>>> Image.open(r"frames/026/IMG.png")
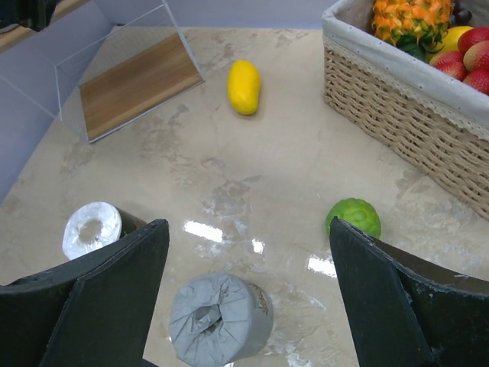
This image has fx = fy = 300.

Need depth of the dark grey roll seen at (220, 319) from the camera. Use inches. 14.1
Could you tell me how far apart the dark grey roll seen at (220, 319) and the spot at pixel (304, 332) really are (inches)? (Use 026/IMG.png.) 5.3
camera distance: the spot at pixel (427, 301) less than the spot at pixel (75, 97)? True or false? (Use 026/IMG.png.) True
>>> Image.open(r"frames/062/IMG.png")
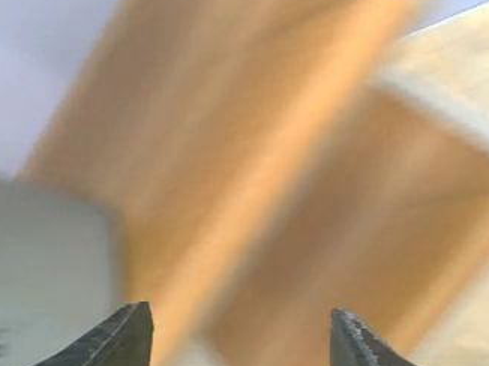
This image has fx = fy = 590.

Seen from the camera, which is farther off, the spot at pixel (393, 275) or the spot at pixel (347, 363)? spot at pixel (393, 275)
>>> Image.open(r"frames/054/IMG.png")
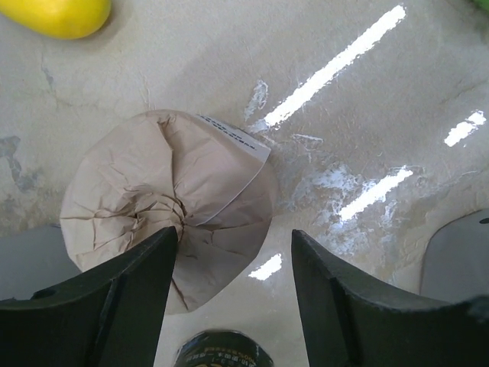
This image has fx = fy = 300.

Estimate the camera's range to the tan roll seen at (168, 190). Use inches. 5.5
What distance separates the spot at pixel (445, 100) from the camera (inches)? 8.5
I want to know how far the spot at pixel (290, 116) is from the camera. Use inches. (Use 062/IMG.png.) 9.5
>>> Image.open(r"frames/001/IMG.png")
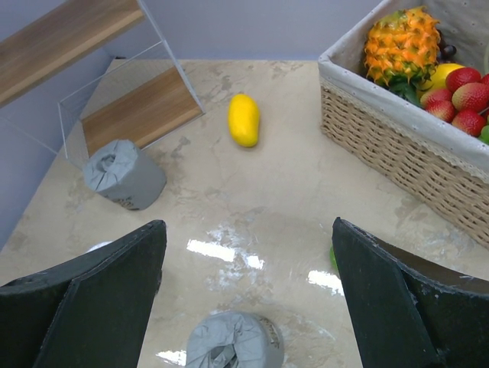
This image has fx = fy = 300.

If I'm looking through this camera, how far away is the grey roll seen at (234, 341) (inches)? 14.1
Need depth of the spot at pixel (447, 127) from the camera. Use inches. 13.2
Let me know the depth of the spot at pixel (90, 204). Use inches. 26.1
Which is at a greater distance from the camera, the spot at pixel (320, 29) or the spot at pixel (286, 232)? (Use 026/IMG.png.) spot at pixel (320, 29)
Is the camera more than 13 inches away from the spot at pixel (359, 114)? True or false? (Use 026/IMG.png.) True
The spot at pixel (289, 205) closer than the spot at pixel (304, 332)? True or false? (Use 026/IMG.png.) False
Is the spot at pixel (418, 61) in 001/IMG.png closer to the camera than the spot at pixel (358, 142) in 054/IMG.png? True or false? False
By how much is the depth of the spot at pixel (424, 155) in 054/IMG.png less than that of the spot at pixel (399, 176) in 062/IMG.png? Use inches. 9.7
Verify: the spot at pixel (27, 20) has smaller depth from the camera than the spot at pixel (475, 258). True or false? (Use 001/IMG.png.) False
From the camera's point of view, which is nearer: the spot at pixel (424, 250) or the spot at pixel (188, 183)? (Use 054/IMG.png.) spot at pixel (188, 183)
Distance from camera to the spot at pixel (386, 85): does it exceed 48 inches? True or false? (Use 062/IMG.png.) False
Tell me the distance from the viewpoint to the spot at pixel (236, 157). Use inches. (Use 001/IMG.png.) 24.2
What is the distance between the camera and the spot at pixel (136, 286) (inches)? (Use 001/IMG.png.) 4.4
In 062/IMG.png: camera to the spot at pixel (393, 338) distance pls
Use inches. 17.0
